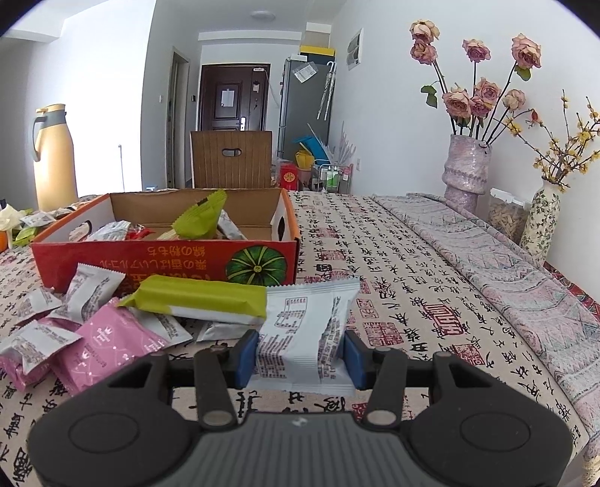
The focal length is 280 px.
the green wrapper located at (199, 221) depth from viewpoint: 0.23 metres
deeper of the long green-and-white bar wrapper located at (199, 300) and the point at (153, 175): the point at (153, 175)
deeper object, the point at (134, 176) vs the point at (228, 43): the point at (228, 43)
